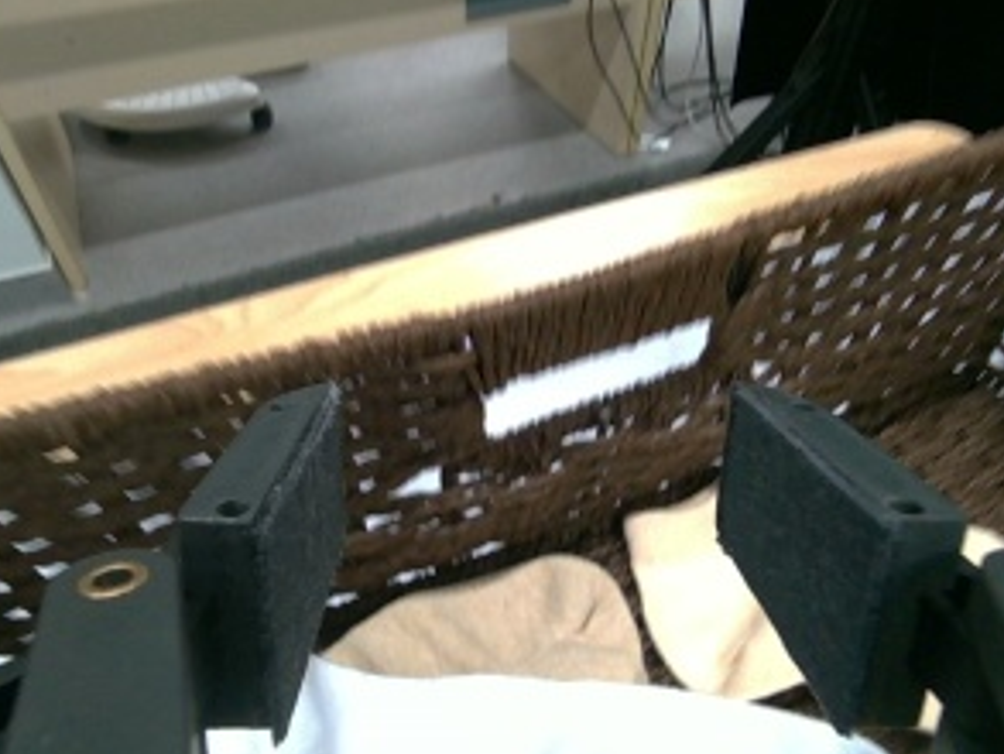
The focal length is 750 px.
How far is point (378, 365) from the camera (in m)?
0.178
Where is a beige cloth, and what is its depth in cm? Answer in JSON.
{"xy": [532, 622], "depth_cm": 22.9}
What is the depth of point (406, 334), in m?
0.177
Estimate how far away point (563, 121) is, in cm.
174.5
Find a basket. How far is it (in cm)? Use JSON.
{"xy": [954, 296], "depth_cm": 26.0}
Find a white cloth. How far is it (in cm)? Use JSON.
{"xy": [447, 742], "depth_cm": 18.5}
